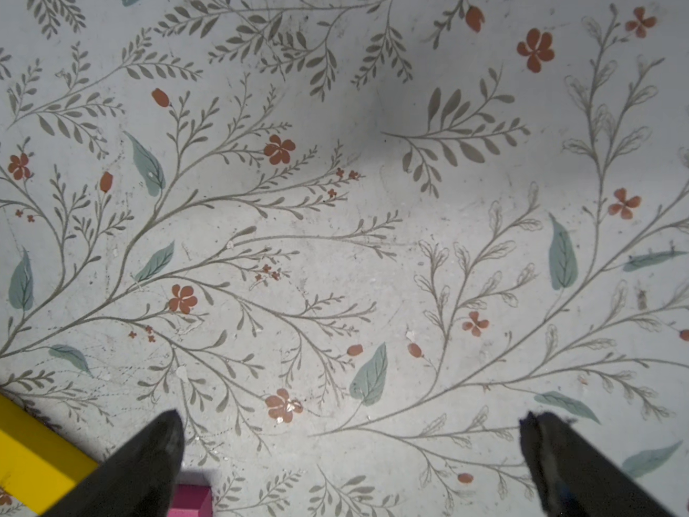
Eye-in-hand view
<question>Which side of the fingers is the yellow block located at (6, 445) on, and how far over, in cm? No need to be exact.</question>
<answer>left: 19</answer>
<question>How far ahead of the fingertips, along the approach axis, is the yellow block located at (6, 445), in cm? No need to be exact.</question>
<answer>5</answer>
